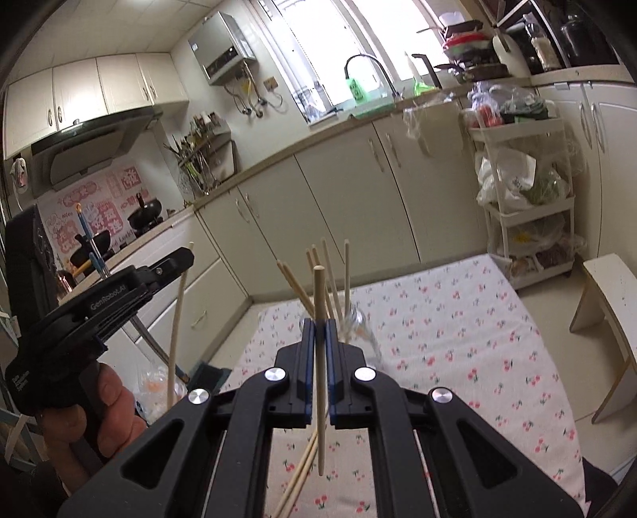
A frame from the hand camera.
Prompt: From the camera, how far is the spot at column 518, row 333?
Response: 22.8 cm

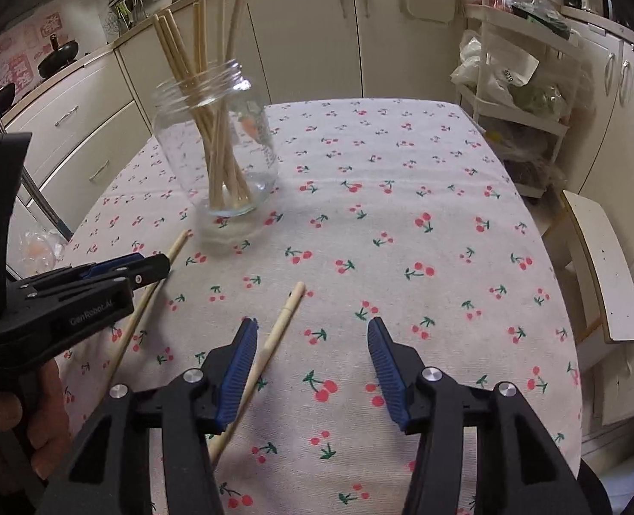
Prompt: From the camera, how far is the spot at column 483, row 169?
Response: 20.5 cm

